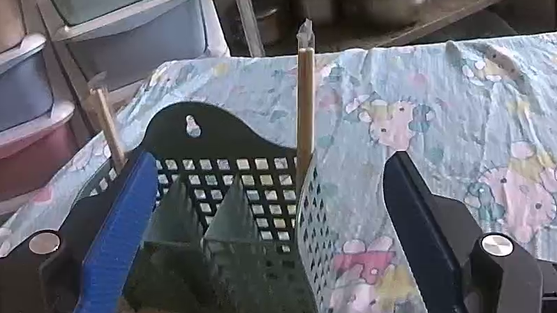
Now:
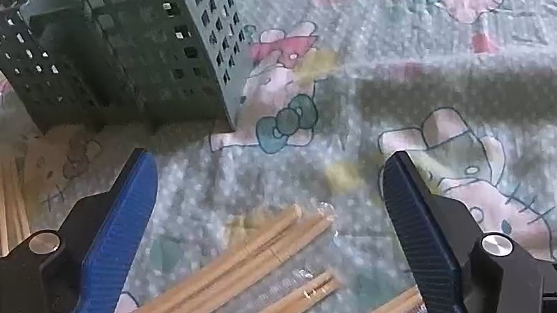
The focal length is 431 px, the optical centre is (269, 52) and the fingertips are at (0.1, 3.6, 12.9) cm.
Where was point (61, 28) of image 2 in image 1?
[173, 252]
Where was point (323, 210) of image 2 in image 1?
out of view
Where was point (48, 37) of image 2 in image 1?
[158, 256]
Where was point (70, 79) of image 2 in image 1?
[175, 286]
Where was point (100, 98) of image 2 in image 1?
[201, 300]
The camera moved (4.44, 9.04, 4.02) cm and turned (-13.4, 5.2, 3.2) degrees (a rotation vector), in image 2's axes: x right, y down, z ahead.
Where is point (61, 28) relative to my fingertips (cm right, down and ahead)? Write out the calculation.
Same point in image 1: (173, 252)
Lens distortion: too large to triangulate
Estimated depth ~ 23.6 cm
Right of the camera ~ -12.5 cm
Down from the camera ~ -1.4 cm
Offset = (right, down, depth) - fingertips = (-12.5, -1.4, 23.6) - (0.1, 3.6, 12.9) = (-12.6, -5.0, 10.7) cm
Is that point where the fingertips would close? no
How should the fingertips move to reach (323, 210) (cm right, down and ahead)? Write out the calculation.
Same point in image 1: out of view, so can't triangulate
Estimated depth ~ 19.7 cm
Right of the camera ~ 2.6 cm
Down from the camera ~ 7.7 cm
Offset = (right, down, depth) - fingertips = (2.6, 7.7, 19.7) - (0.1, 3.6, 12.9) = (2.5, 4.1, 6.8) cm
Is that point where the fingertips would close? no
